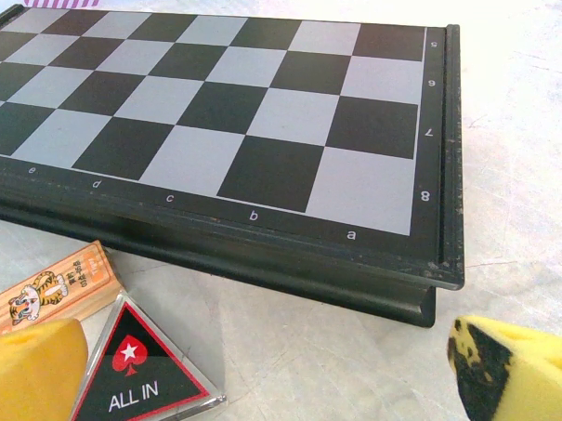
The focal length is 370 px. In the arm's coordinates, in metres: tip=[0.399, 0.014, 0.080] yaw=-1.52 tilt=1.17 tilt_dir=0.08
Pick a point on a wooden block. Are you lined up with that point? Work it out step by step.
Wooden block: at (51, 296)
Spot straight below the gripper: (279, 399)
Gap right in the image: about -0.102 m
Gap up in the image: about 0.041 m
Image right, in the arm's axes = (cos(yaw), sin(yaw)) = (cos(-1.52), sin(-1.52)) = (0.051, -0.999)
Image up, in the arm's axes = (-sin(yaw), cos(yaw)) = (0.999, 0.051)
Move = gap right * image right + gap up * image up = -0.102 * (0.051, -0.999) + 0.041 * (0.999, 0.051) = (0.036, 0.104) m
Target = tip + move = (0.399, 0.014) + (0.036, 0.104) = (0.435, 0.118) m
Distance to move = sqrt(0.036^2 + 0.104^2) = 0.110 m
Lined up (within 0.02 m)? 0.110 >= 0.02, so no
